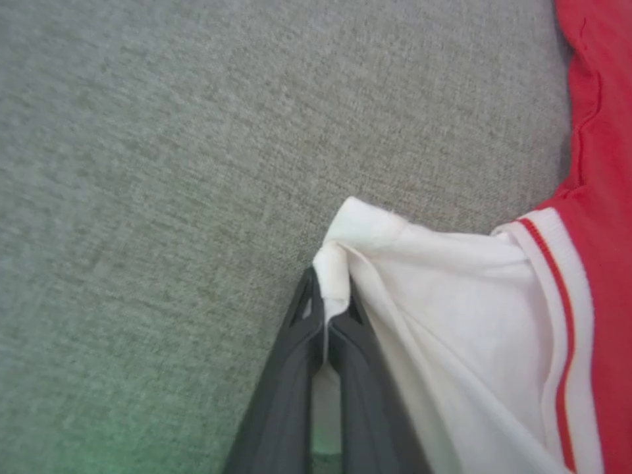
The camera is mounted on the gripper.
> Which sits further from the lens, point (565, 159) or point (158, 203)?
point (565, 159)
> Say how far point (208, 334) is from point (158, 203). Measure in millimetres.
approx. 35mm
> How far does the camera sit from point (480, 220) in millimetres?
approx. 99mm
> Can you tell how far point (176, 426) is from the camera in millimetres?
approx. 79mm
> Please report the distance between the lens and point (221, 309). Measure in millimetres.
approx. 83mm
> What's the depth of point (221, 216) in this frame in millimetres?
approx. 87mm
